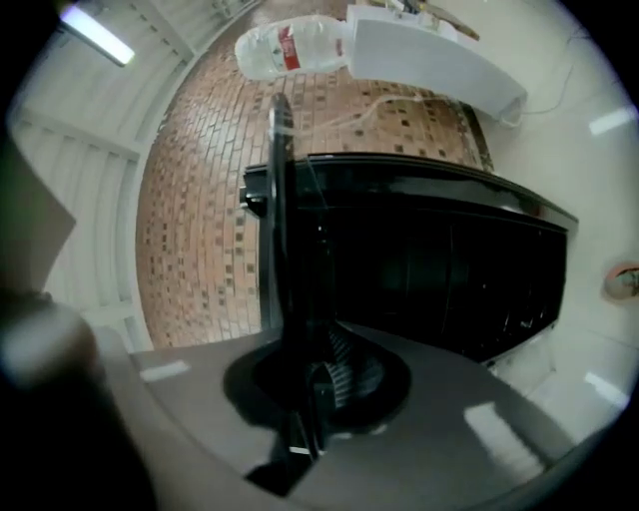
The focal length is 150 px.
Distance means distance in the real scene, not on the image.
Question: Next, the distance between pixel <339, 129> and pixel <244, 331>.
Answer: I'd say 105.0 centimetres.

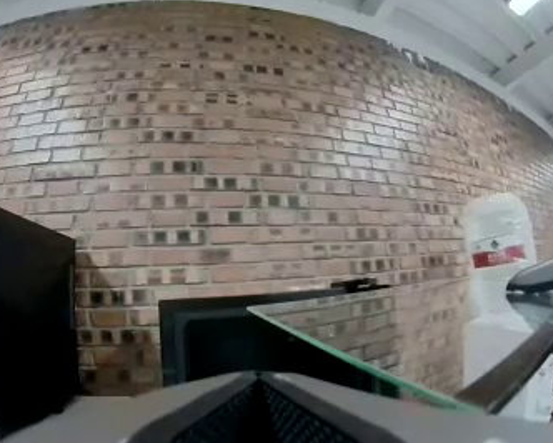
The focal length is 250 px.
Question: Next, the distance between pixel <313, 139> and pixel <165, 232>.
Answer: I'd say 65.1 centimetres.

